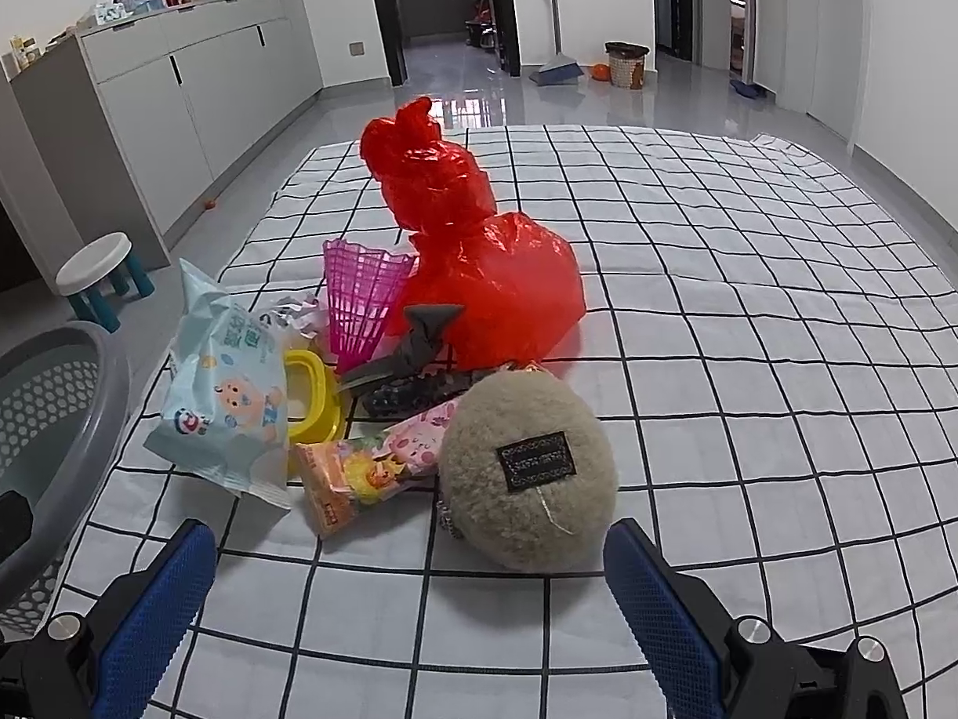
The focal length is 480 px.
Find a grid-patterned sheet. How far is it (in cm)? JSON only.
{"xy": [722, 339], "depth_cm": 23.7}
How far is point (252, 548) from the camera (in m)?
0.20
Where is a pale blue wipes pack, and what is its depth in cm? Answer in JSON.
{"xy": [228, 409], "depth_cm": 18.2}
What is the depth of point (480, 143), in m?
0.48
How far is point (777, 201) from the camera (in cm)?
34.1
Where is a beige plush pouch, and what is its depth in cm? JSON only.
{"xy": [526, 472], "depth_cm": 15.5}
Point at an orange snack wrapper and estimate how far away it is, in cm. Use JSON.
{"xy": [353, 488], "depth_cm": 19.2}
